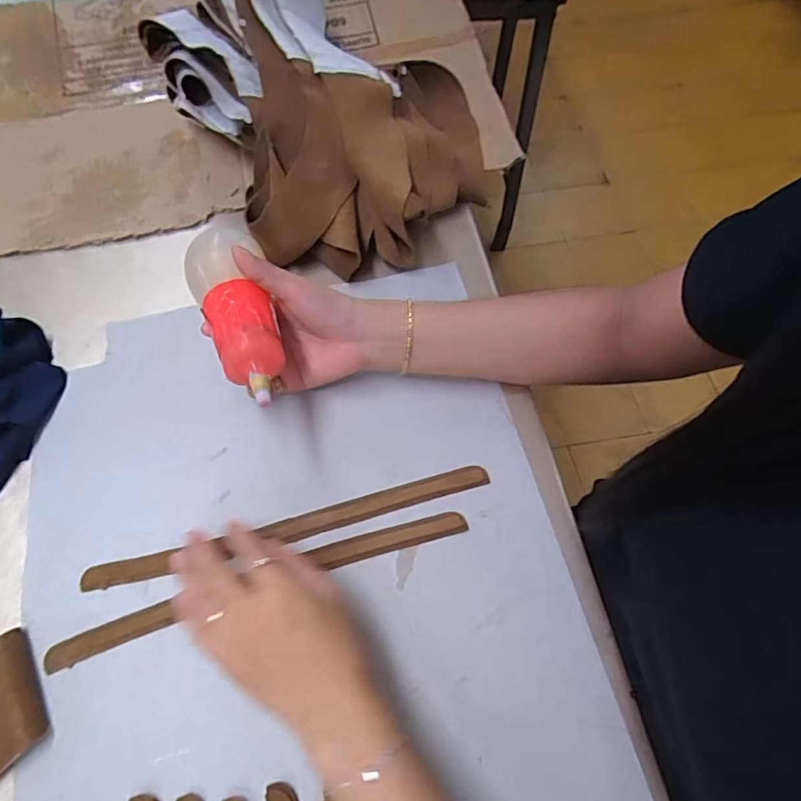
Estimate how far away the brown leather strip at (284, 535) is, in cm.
40.6
